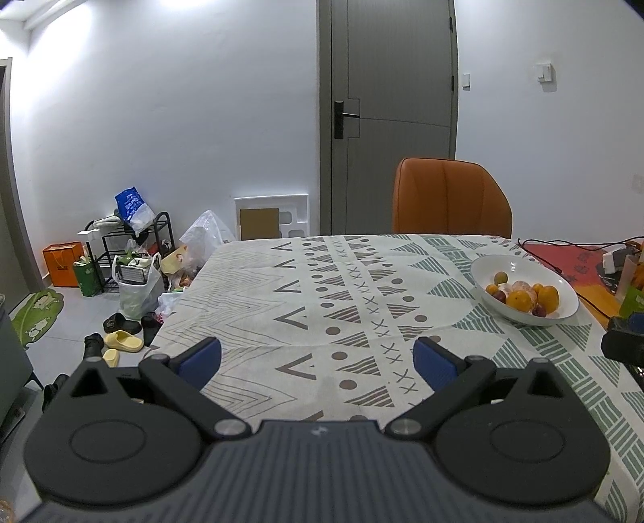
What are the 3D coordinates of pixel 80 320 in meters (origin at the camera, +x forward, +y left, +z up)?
(1.486, 1.567, -0.342)

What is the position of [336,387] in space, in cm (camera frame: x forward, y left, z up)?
(29.4, -1.8, -12.3)

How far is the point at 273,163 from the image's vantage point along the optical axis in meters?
1.720

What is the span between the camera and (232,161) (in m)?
1.688

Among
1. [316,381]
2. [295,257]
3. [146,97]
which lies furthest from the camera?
[146,97]

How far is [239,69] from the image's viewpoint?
1.435 meters

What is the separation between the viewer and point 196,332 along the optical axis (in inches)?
14.48

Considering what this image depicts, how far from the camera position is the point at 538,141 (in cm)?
95.4

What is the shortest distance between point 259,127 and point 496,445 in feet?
6.028

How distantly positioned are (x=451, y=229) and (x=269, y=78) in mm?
1338

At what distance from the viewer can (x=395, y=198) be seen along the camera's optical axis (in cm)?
83.8

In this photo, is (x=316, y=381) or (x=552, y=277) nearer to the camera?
(x=316, y=381)

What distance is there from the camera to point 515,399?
0.061 m

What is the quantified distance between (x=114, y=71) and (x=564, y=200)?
2576mm

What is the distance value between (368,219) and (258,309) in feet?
5.232

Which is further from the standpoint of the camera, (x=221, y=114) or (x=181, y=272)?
(x=181, y=272)

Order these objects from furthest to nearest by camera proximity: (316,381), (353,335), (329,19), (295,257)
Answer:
1. (329,19)
2. (295,257)
3. (353,335)
4. (316,381)

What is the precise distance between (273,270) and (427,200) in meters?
0.603

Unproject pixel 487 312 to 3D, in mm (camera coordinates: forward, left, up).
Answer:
(396, -252, -65)

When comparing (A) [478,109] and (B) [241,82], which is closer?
(A) [478,109]

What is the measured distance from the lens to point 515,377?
78 mm

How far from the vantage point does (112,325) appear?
1.395 meters

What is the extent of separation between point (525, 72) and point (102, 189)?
2.604 metres
